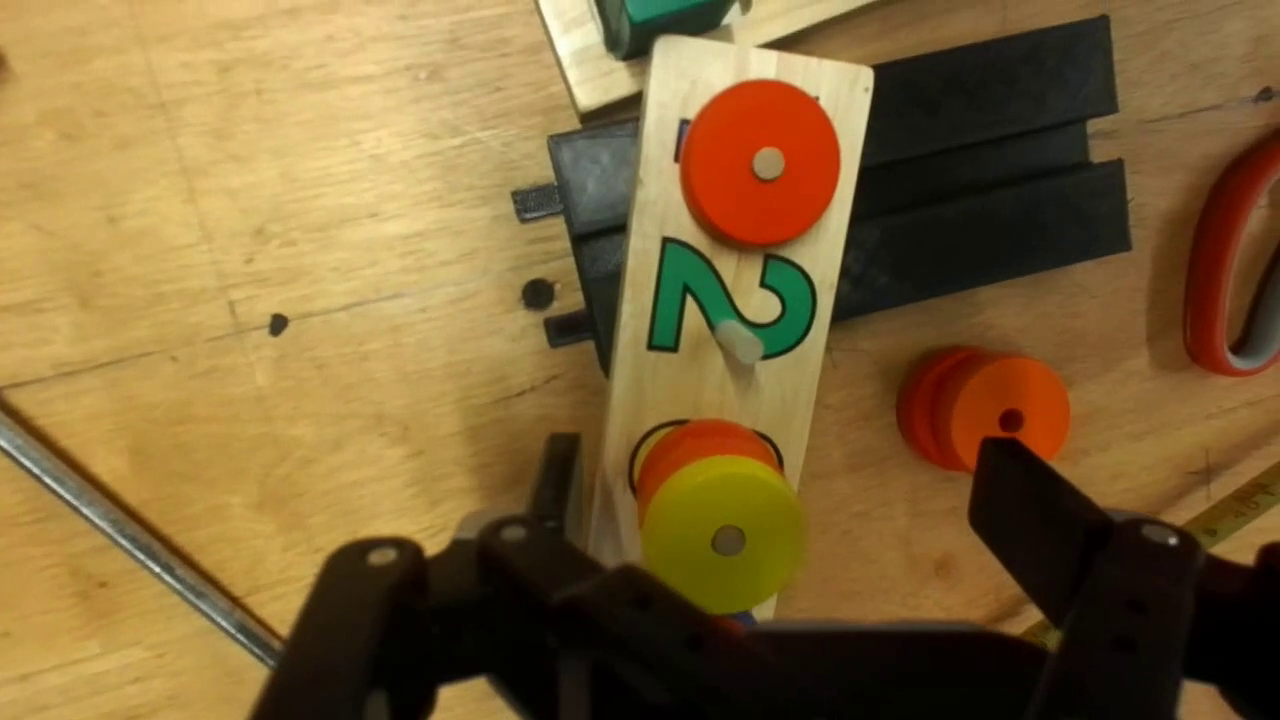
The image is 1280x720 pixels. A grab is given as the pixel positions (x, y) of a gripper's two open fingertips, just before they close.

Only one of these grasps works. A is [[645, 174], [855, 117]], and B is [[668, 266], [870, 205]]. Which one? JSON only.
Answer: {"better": "A", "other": "slips"}

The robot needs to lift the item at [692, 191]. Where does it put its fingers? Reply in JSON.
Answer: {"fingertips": [[630, 196], [877, 134]]}

